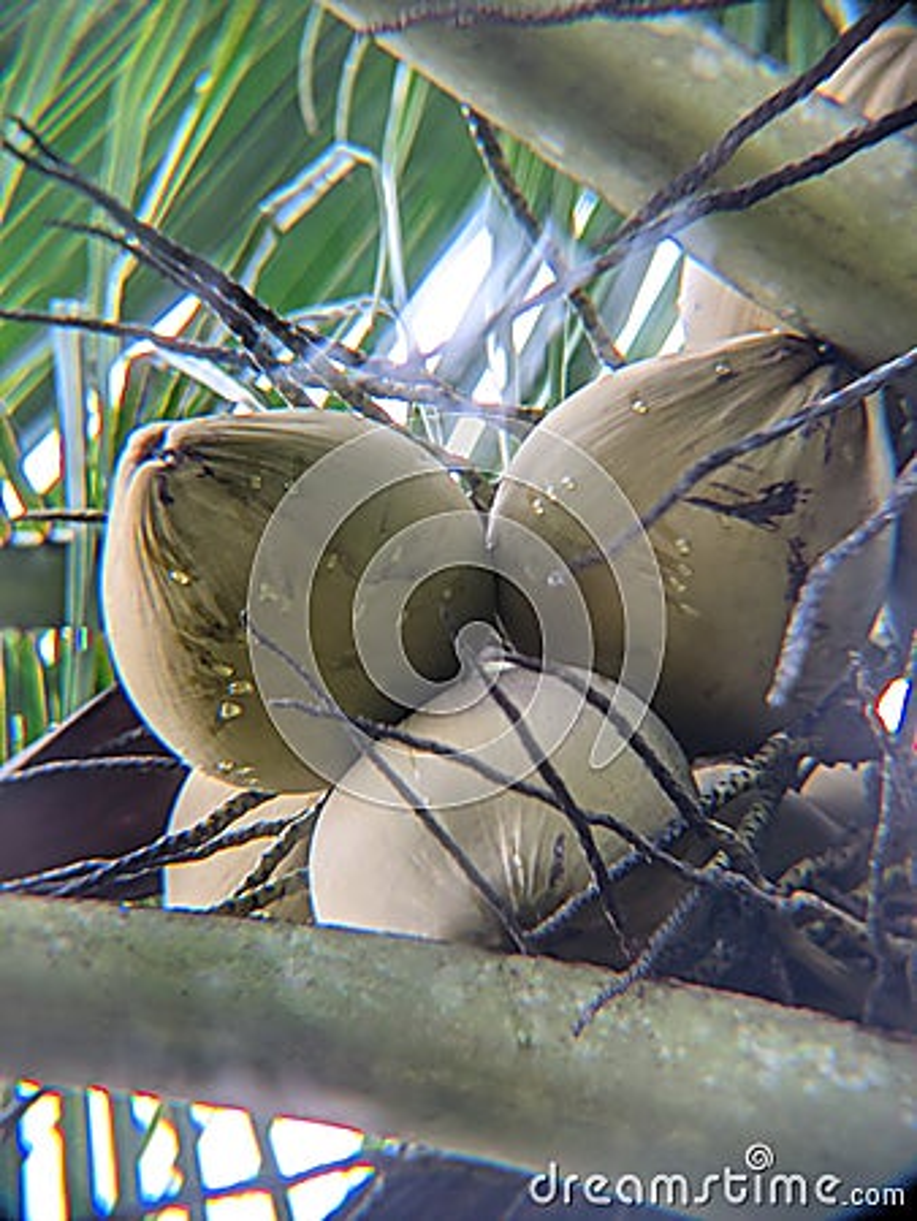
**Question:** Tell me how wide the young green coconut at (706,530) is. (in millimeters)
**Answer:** 180mm

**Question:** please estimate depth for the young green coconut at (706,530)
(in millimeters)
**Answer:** 1139mm

